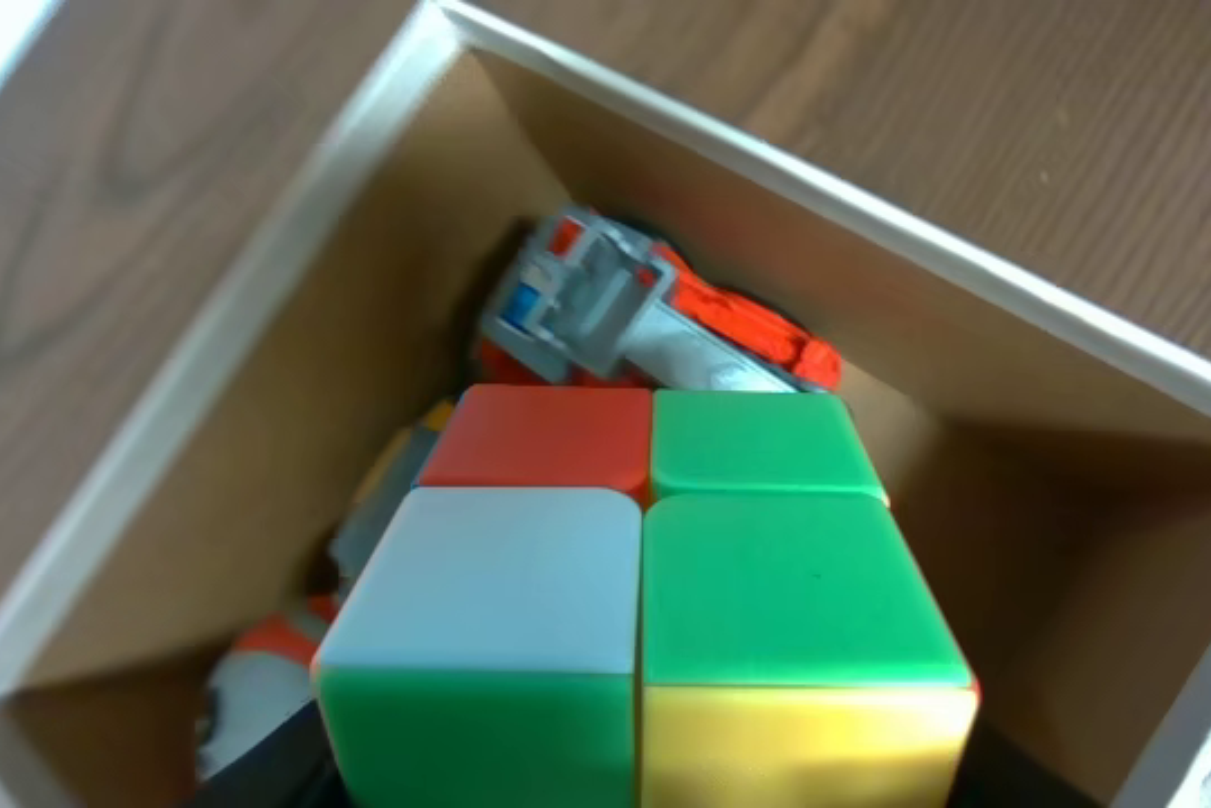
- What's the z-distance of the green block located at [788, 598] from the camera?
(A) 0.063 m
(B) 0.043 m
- A
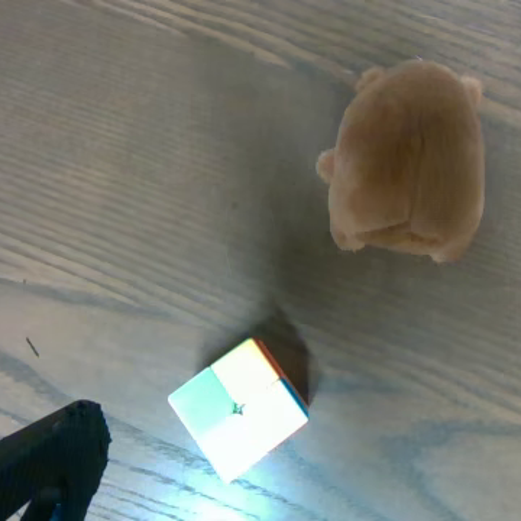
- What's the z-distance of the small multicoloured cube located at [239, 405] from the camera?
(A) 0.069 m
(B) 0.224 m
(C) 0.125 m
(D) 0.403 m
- B
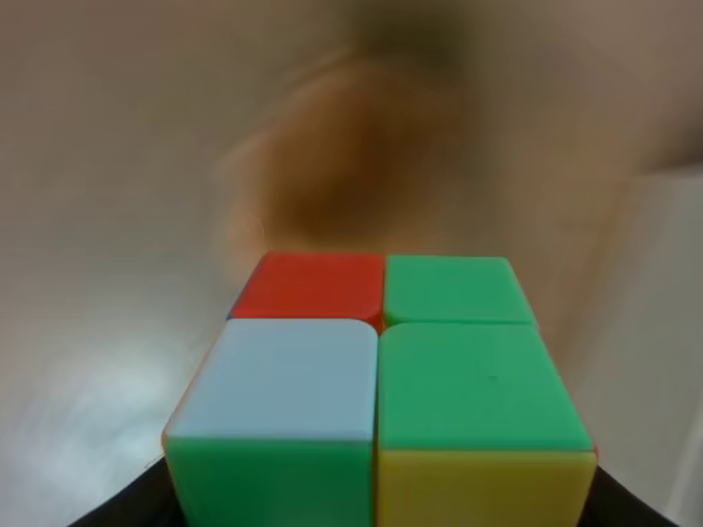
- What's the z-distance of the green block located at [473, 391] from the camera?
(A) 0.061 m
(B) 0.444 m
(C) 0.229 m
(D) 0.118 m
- A
